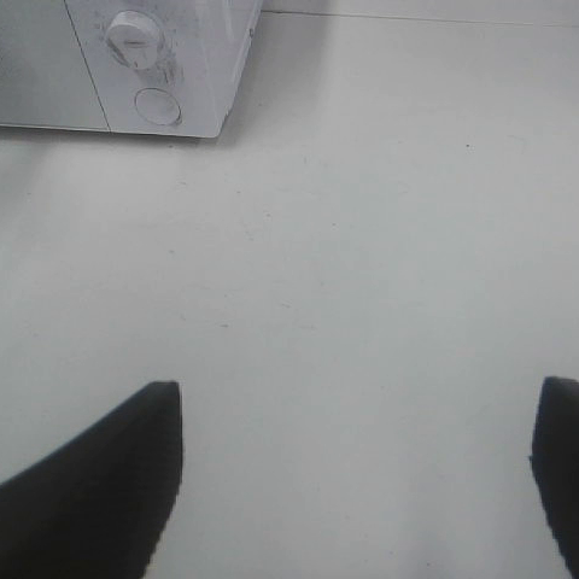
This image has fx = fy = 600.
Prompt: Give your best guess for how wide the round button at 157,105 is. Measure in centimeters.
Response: 3.5 cm

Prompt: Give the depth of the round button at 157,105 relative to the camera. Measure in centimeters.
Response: 49.1 cm

